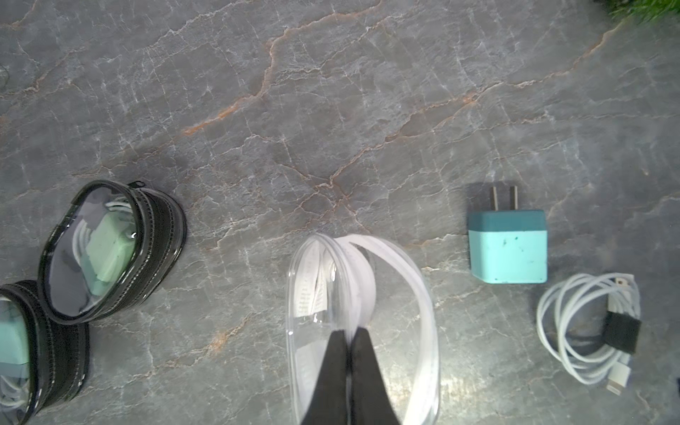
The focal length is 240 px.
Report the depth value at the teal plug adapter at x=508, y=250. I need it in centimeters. roughly 15.6 cm
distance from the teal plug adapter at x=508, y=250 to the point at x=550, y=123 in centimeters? roughly 10.2 cm
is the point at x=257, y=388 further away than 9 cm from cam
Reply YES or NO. YES
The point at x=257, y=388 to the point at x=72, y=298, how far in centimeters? roughly 15.0 cm
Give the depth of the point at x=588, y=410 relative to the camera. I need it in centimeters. roughly 17.2 cm
